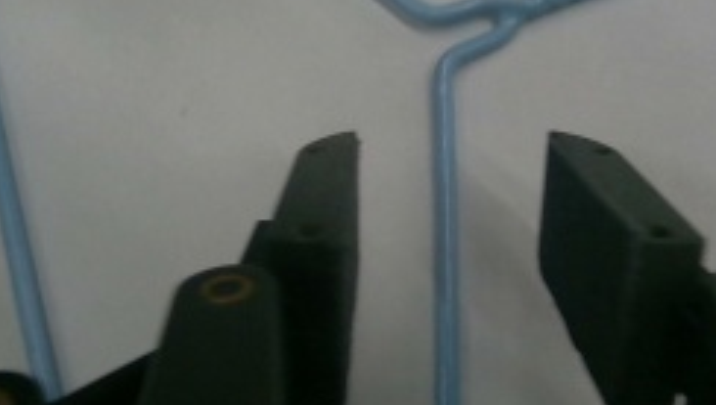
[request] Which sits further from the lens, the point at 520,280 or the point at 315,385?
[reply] That's the point at 520,280.
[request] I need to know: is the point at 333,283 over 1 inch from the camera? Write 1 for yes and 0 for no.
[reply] 1
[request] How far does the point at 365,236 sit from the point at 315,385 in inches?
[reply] About 2.3 inches, straight-line.
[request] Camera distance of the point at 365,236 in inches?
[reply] 5.3 inches or so.
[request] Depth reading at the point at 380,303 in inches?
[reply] Around 5.1 inches.
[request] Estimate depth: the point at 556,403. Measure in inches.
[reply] That's 4.8 inches.
